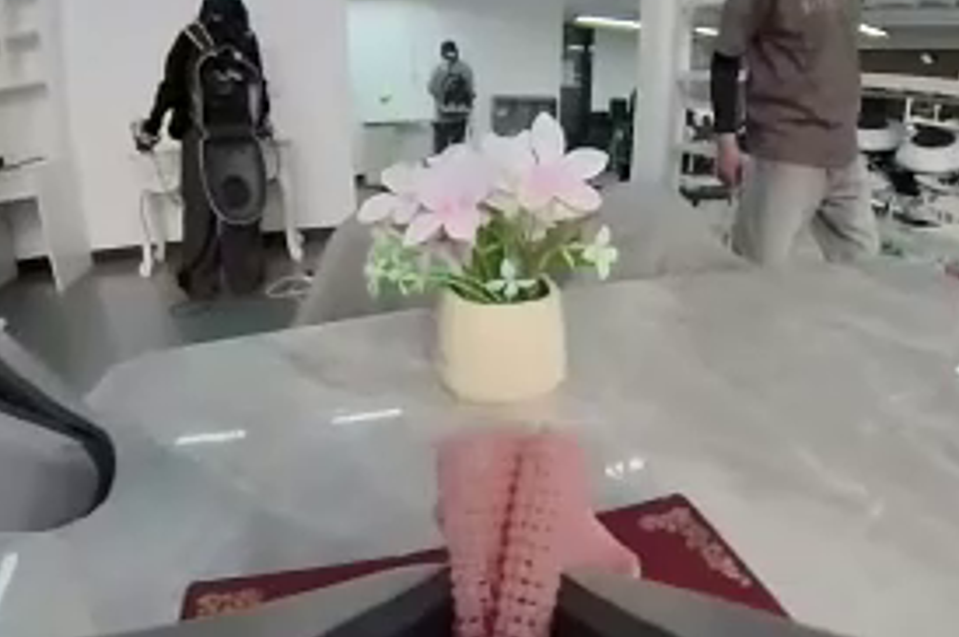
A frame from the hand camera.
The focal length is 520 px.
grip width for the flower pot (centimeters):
9.5
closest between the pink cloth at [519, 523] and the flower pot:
pink cloth
